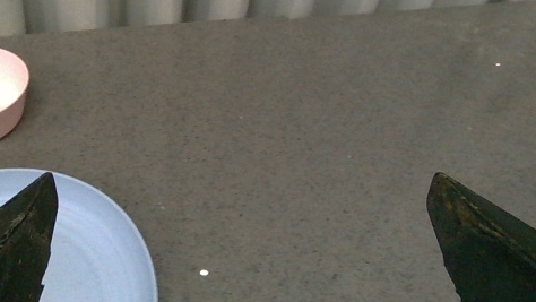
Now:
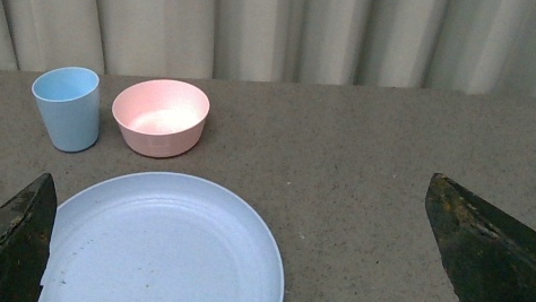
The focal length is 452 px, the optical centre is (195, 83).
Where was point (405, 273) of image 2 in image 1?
[268, 219]
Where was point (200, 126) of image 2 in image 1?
[21, 99]
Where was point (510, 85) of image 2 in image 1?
[323, 5]
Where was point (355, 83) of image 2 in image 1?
[185, 19]
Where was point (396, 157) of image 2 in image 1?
[239, 96]
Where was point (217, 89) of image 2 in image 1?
[35, 47]
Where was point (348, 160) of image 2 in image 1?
[194, 107]
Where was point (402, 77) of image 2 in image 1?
[230, 8]
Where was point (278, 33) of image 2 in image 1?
out of view
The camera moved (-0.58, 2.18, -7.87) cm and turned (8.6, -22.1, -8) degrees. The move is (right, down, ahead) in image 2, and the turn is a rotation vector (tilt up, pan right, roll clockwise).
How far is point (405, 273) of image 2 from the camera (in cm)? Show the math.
In image 1: (268, 219)
Lens distortion: small
With the camera's turn undone = (268, 219) rotated by (-8.6, 22.1, 8) degrees = (450, 350)
Parallax in y = 350 - 273 = 77 px
Pixels from centre = 350 - 83 = 267 px
Depth = (focal length * move down - pixels from centre * move ahead) / parallax = (452 * 2.18 - 267 * (-7.87)) / 77 = (985.36 - (-2101.29)) / 77 = 3086.65 / 77 = 40.1 cm
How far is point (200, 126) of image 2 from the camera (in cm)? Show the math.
In image 1: (21, 99)
Lens distortion: small
With the camera's turn undone = (21, 99) rotated by (-8.6, 22.1, 8) degrees = (197, 154)
Parallax in y = 154 - 126 = 28 px
Pixels from centre = 154 - 83 = 71 px
Depth = (focal length * move down - pixels from centre * move ahead) / parallax = (452 * 2.18 - 71 * (-7.87)) / 28 = (985.36 - (-558.77)) / 28 = 1544.13 / 28 = 55.1 cm
